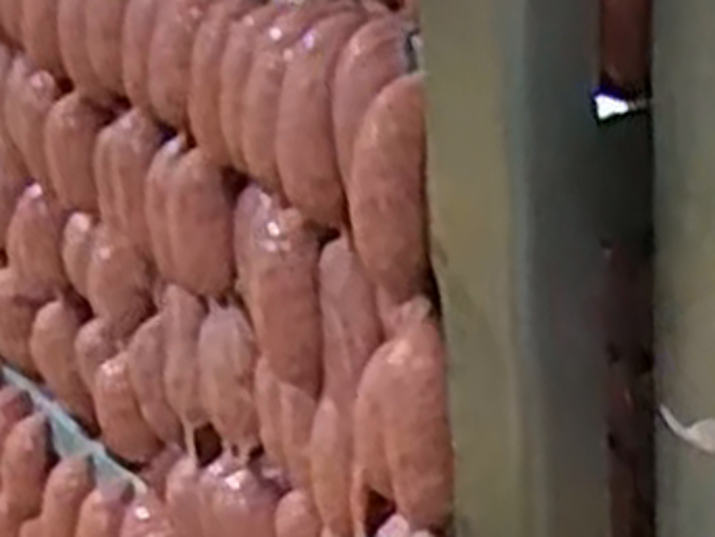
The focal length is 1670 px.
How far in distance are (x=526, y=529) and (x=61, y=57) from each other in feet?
1.274

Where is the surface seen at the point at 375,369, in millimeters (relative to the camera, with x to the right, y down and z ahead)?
(7, 37, 612)

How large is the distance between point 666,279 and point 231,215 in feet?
0.927

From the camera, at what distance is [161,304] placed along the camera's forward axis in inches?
32.04

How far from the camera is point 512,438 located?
0.488 metres

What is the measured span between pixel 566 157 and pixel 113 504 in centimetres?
55.4

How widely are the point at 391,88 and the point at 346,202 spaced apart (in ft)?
0.163

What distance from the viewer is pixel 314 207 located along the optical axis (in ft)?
2.013

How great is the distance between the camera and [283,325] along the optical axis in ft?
2.182

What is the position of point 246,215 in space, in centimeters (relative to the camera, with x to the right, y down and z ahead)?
(-4.3, -2.1, 67.8)

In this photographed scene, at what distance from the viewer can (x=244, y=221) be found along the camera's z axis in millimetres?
680

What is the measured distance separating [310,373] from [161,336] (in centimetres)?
17.8

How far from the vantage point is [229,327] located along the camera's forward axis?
76.0 centimetres

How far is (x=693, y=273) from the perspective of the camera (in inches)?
17.32

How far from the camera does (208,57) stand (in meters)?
0.677

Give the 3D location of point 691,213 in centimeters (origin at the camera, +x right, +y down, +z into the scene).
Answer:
(8.7, -1.5, 43.1)

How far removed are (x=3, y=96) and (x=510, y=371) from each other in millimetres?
486

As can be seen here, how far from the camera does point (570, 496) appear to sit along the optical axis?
48.7cm
